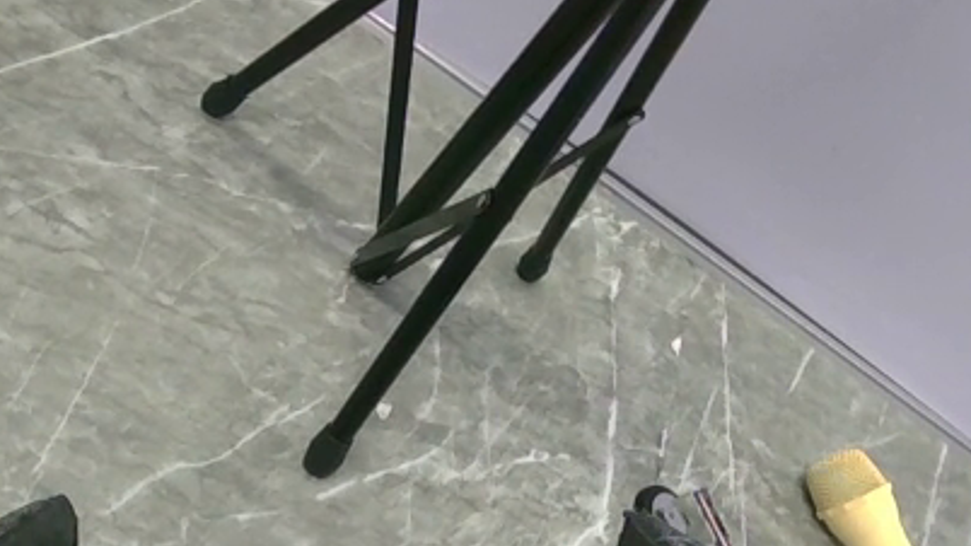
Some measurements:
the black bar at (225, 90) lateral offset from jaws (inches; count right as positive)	-3.3
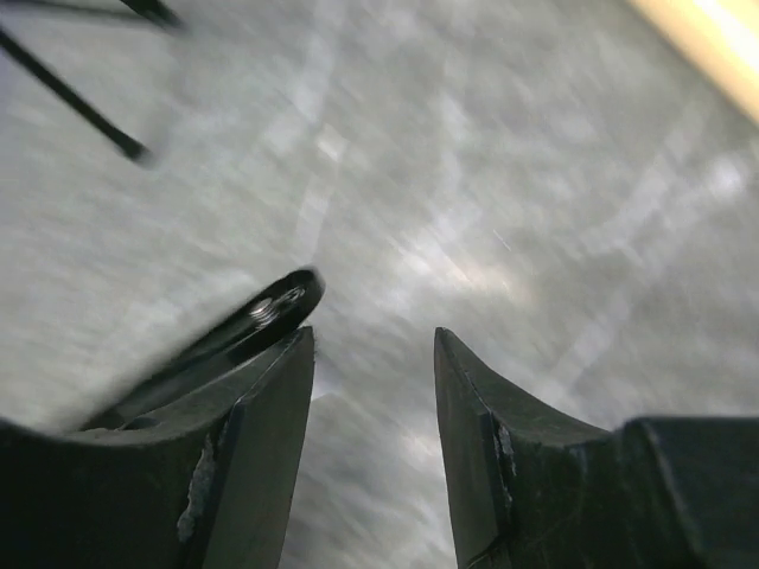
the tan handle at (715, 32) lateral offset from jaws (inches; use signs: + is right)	6.0
